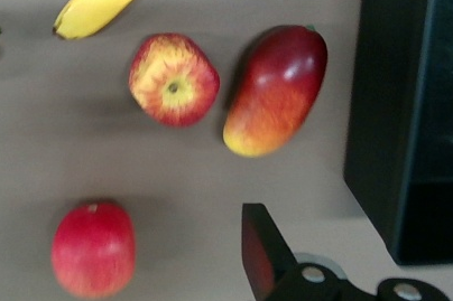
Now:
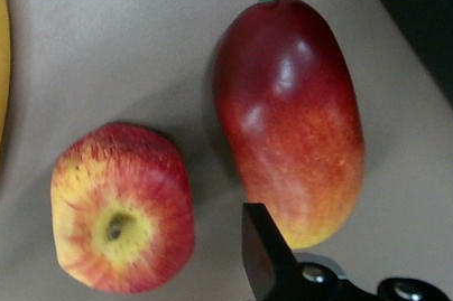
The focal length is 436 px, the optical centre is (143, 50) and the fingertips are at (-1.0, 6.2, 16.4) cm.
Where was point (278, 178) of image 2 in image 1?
[258, 113]
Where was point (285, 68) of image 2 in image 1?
[295, 66]
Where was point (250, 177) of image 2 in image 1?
[242, 104]
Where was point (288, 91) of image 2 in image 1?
[290, 77]
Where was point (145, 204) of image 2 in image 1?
[197, 86]
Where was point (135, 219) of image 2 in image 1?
[185, 89]
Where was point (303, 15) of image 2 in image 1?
[321, 47]
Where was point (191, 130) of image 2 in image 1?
[220, 65]
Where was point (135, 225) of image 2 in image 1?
[182, 92]
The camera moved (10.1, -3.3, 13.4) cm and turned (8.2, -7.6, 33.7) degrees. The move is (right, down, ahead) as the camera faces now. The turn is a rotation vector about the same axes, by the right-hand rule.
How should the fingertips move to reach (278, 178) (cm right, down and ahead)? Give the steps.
Same point in image 1: (258, 113)
Lens distortion: small
Without the rotation = (258, 113) rotated by (-8.2, 7.6, -33.7) degrees = (358, 81)
Parallax in y = 81 - 178 = -97 px
Pixels from centre = 81 - 50 = 31 px
Depth = (focal length × move down - pixels from centre × move ahead) / parallax = (436 × (-3.3) - 31 × 13.4) / (-97) = (-1438.8 - 415.4) / (-97) = -1854.2 / (-97) = 19.1 cm
Right of the camera = (x - centre x) × depth / focal length = (278 - 143) × 19.1 / 436 = 5.9 cm
Down from the camera = (y - centre y) × depth / focal length = (178 - 50) × 19.1 / 436 = 5.6 cm
From the fingertips = (right, down, depth) - fingertips = (5.9, 5.6, 19.1) - (-1.0, 6.2, 16.4) = (6.9, -0.6, 2.7) cm
Between the fingers? no
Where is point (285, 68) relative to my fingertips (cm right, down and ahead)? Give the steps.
Same point in image 1: (295, 66)
Lens distortion: small
Without the rotation = (295, 66) rotated by (-8.2, 7.6, -33.7) degrees = (361, 18)
Parallax in x = 361 - 285 = 76 px
Pixels from centre = 361 - 143 = 218 px
Depth = (focal length × move right - pixels from centre × move ahead) / parallax = (436 × 10.1 - 218 × 13.4) / 76 = (4403.6 - 2921.2) / 76 = 1482.4 / 76 = 19.5 cm
Right of the camera = (x - centre x) × depth / focal length = (285 - 143) × 19.5 / 436 = 6.4 cm
Down from the camera = (y - centre y) × depth / focal length = (68 - 50) × 19.5 / 436 = 0.8 cm
From the fingertips = (right, down, depth) - fingertips = (6.4, 0.8, 19.5) - (-1.0, 6.2, 16.4) = (7.4, -5.4, 3.1) cm
Between the fingers? no
